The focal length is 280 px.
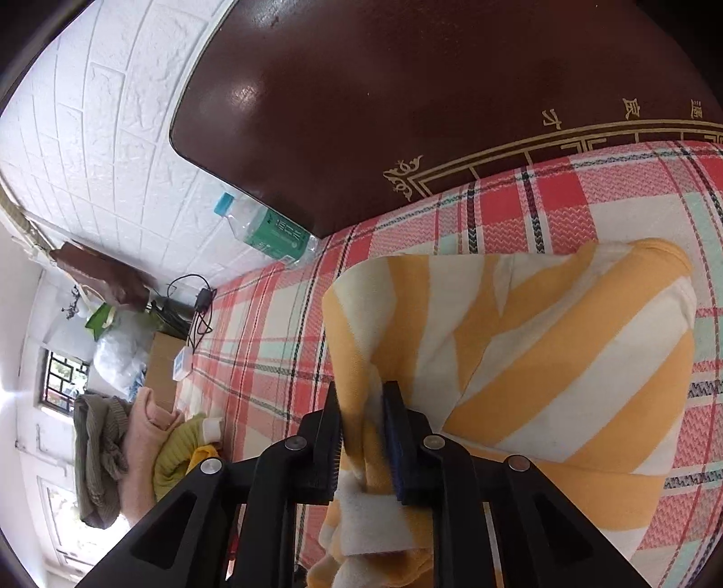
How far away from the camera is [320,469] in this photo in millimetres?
74

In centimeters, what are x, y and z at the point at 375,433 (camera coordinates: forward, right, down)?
(10.2, 0.5, 4.6)

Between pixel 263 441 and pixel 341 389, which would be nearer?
pixel 341 389

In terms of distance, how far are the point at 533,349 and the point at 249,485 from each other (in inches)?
5.44

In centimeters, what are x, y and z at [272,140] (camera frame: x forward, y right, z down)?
(21.3, -8.5, -16.4)

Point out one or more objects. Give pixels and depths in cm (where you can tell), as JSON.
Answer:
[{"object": "dark wooden headboard", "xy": [362, 91], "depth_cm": 15.4}, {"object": "green-labelled bottle", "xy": [271, 233], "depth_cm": 33.4}, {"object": "white brick-pattern wall", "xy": [100, 118]}, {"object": "red plaid bedspread", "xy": [280, 326], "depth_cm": 36.6}]

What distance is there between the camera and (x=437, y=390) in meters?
0.14

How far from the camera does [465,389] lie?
5.36 inches

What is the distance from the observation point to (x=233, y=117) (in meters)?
0.18

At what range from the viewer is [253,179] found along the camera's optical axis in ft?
0.88

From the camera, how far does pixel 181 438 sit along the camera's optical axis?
0.32 m

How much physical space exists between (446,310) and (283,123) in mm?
206

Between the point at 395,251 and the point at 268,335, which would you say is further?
the point at 268,335

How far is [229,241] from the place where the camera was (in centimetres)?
45.2

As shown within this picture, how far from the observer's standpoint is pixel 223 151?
0.23m

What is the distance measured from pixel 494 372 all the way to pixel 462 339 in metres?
0.03

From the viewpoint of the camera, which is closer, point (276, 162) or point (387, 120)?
point (387, 120)

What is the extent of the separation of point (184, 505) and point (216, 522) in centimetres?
1.1
